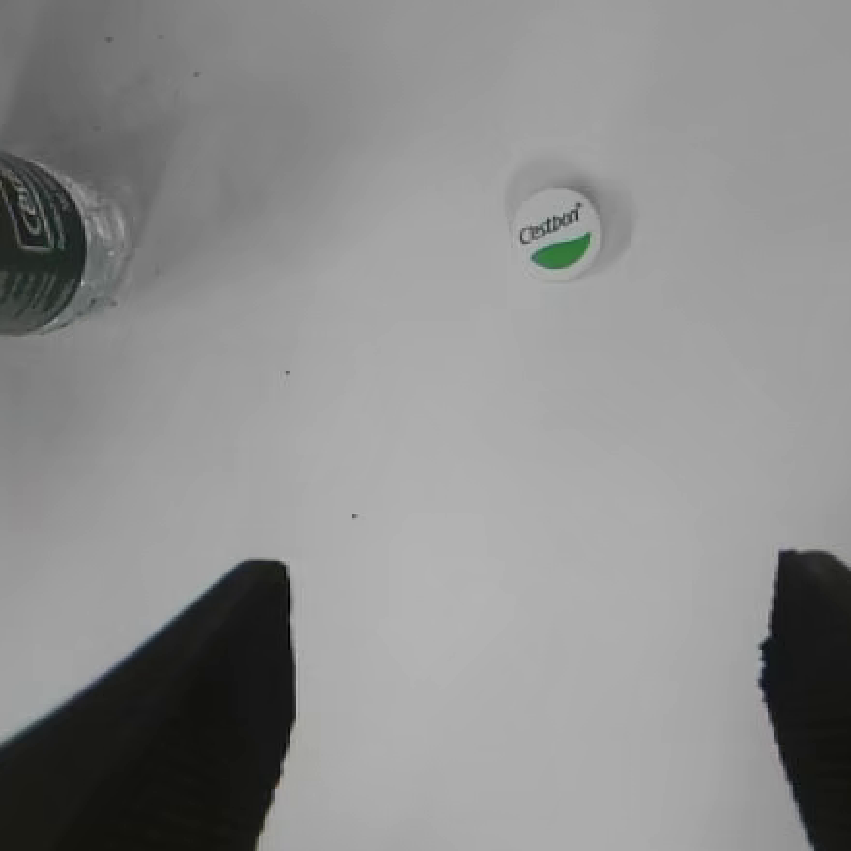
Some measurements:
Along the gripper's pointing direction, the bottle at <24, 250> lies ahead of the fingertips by 0.176 meters.
